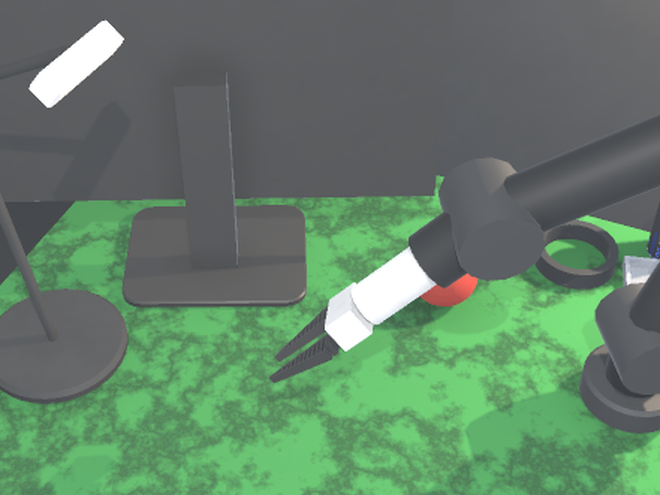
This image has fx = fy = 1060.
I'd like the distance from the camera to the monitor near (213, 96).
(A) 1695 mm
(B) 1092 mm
B
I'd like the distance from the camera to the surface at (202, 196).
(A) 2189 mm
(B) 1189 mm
B
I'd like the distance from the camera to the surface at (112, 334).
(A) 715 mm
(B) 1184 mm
B
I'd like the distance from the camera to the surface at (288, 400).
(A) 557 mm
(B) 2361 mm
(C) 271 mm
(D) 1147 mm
D
